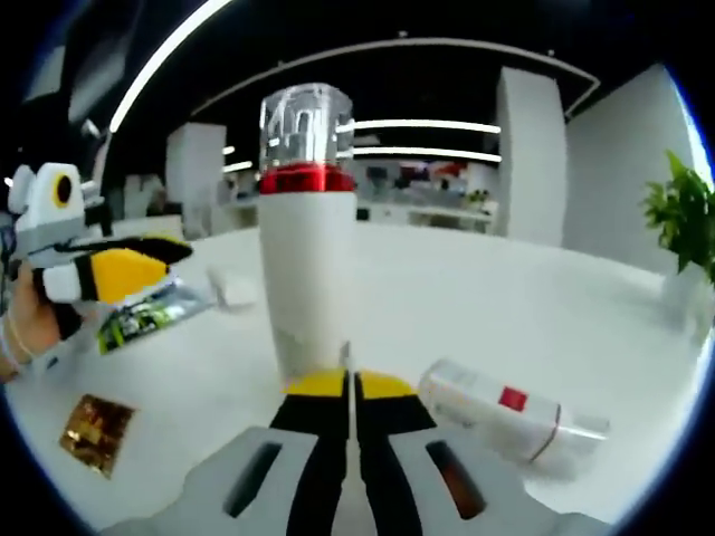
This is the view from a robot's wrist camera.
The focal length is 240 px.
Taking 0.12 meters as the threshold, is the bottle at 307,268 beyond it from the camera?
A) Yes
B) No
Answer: B) No
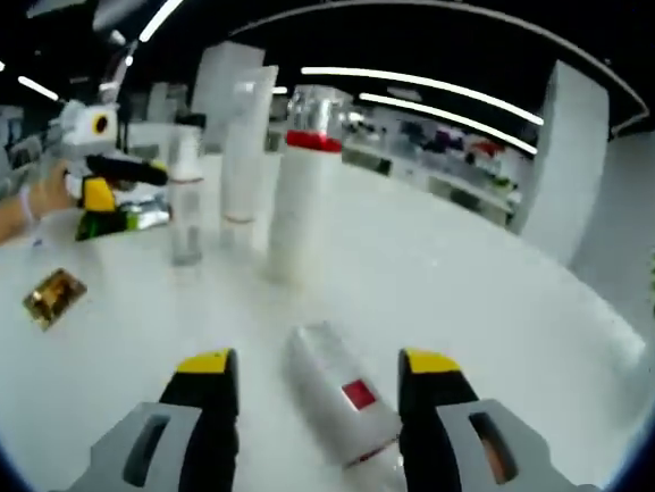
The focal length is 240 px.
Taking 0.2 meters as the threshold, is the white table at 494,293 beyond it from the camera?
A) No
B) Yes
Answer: B) Yes
